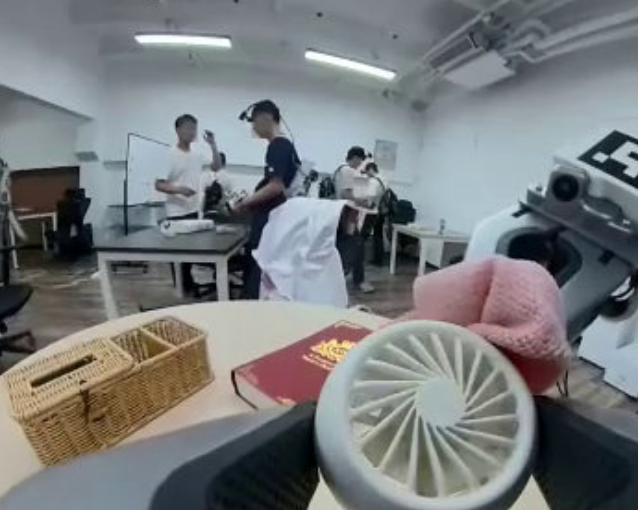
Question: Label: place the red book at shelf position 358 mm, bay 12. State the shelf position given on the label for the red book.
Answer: 358 mm

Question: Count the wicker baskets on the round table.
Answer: One

Question: does the white handheld fan near 426,416 sit closer to the lens than the spot at 437,84 does
Yes or no?
Answer: Yes

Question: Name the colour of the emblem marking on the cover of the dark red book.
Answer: Gold

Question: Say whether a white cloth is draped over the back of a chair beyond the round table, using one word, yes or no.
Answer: Yes

